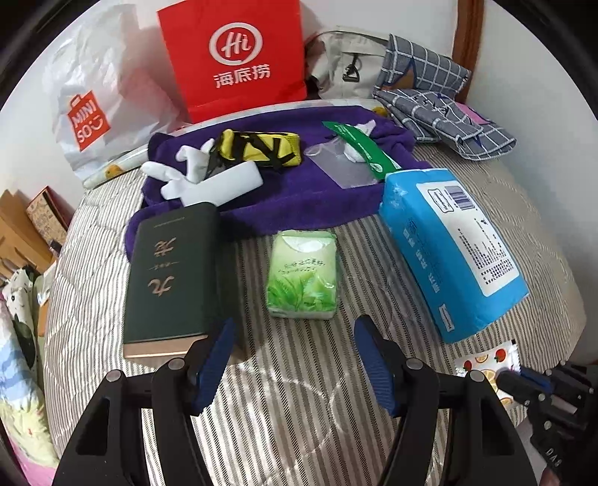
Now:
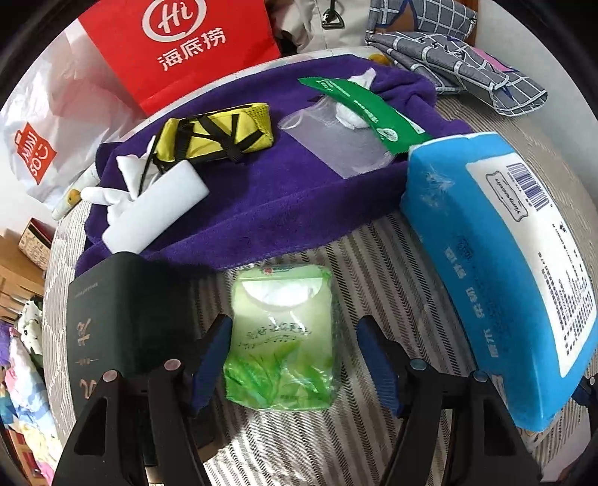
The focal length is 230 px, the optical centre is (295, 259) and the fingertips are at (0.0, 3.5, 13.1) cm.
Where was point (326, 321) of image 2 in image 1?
[333, 260]
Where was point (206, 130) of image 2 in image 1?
[256, 144]
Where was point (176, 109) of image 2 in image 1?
[227, 122]
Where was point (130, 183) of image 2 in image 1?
[191, 168]
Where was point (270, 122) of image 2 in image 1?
[299, 148]
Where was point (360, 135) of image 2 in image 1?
[358, 167]
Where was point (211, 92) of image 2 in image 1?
[256, 116]
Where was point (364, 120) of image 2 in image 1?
[362, 157]
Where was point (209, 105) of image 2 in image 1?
[254, 126]
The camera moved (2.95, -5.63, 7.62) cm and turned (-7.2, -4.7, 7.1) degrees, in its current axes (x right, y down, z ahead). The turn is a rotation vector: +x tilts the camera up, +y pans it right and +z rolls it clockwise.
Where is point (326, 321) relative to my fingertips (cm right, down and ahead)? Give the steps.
In image 1: (333, 260)
Lens distortion: small
With the camera's turn undone = (333, 260) rotated by (7.2, 4.7, -7.1) degrees = (351, 225)
Parallax in y = 225 - 321 = -96 px
Pixels from centre = 225 - 259 = -34 px
Depth = (focal length × move down - pixels from centre × move ahead) / parallax = (230 × (-5.63) - (-34) × 7.62) / (-96) = (-1294.9 - (-259.08)) / (-96) = -1035.82 / (-96) = 10.8 cm
Right of the camera = (x - centre x) × depth / focal length = (326 - 295) × 10.8 / 230 = 1.5 cm
Down from the camera = (y - centre y) × depth / focal length = (321 - 259) × 10.8 / 230 = 2.9 cm
From the fingertips = (right, down, depth) - fingertips = (1.5, 2.9, 10.8) - (0.0, 3.5, 13.1) = (1.5, -0.6, -2.3) cm
Would the fingertips close on that exact spot? maybe
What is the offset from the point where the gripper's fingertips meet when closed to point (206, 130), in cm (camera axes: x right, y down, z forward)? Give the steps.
In image 1: (256, 144)
Lens distortion: too large to triangulate
Depth by eye ≈ 16.6 cm
Right of the camera ≈ -7.8 cm
Down from the camera ≈ -11.3 cm
From the fingertips = (right, down, depth) - fingertips = (-7.8, -11.3, 16.6) - (0.0, 3.5, 13.1) = (-7.8, -14.8, 3.5) cm
Would the fingertips close on that exact spot? no
